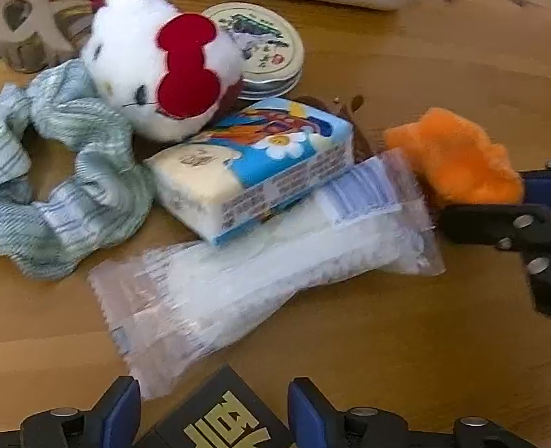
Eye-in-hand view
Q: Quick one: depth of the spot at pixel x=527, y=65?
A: ~321 mm
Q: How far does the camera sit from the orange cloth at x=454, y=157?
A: ~190 mm
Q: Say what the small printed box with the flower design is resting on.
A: It is resting on a clear plastic packet with white contents.
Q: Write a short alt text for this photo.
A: Assorted small items, including a clear plastic packet and a red and white plush-like object, lie on a wooden surface in front of a dark gripper.
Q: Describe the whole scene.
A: A cluster of small objects sits on a brown wooden surface, with a clear packet and a colourful little box near the middle. Around them are a twisted pale blue fabric item, a red and white rounded object, a round flat tin and a crumpled orange item. Dark gripper parts show along the bottom and right edges.
